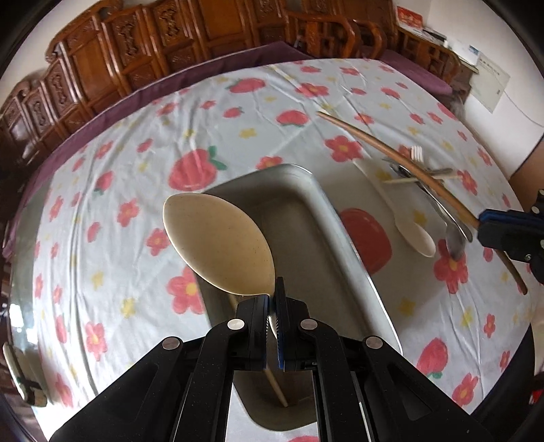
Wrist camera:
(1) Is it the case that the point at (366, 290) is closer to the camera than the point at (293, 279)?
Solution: Yep
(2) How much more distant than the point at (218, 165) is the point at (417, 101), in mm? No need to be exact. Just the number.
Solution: 70
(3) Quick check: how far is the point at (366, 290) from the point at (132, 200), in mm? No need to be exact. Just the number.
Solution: 312
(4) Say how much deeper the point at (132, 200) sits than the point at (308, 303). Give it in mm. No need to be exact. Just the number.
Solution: 68
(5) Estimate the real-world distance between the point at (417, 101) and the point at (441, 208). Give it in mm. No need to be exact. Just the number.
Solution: 326
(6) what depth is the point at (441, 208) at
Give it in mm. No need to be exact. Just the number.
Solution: 214
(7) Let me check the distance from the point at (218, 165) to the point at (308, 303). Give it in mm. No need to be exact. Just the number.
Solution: 204
